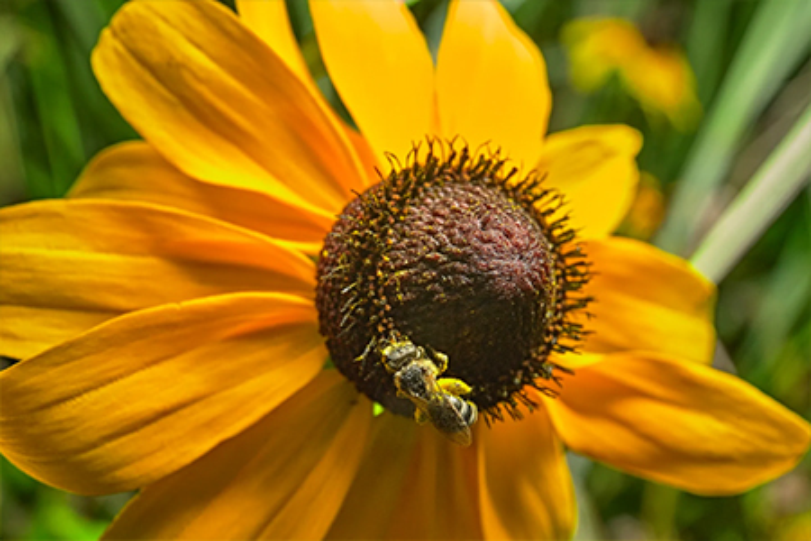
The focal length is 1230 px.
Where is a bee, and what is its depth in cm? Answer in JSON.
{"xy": [431, 390], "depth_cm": 7.7}
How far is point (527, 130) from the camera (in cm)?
9.6
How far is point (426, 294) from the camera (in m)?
0.08
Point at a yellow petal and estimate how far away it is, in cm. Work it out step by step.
Location: (197, 195)
Edge pixels: (89, 165), (327, 231)
Apparent size = sqrt((327 - 89)**2 + (231 - 165)**2) = 247 px
True size ~ 1.8 cm
Depth = focal length * true size / apparent size = 1230 * 1.8 / 247 = 9.0 cm
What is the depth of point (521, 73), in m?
0.10
